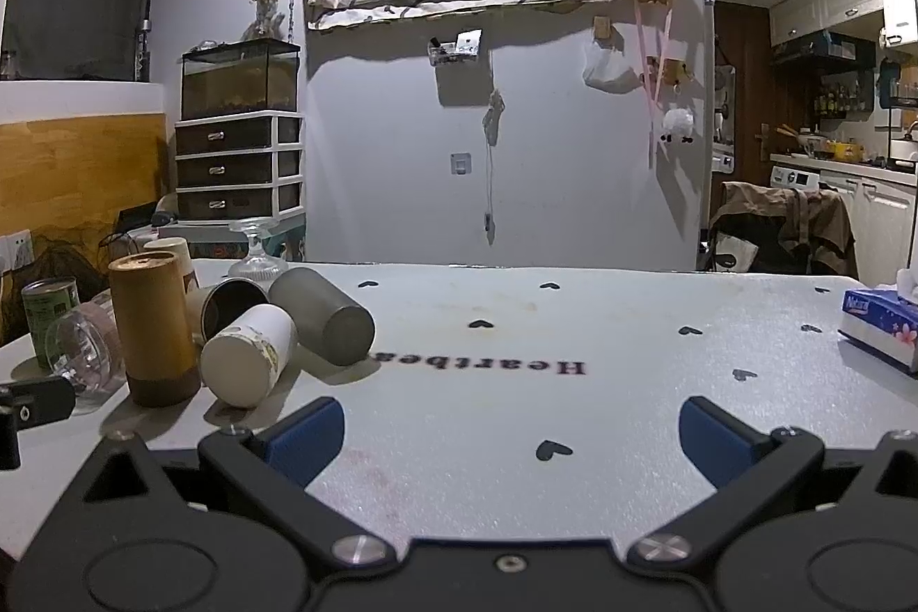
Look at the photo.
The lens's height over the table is 21.3 cm.
